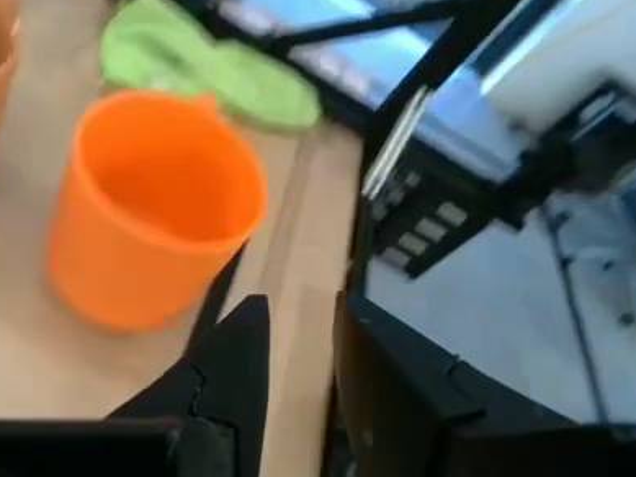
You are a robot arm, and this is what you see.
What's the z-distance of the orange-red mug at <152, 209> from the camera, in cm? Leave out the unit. 27.7
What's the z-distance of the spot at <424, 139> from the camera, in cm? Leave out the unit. 83.9
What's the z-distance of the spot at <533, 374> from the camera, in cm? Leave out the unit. 223.4
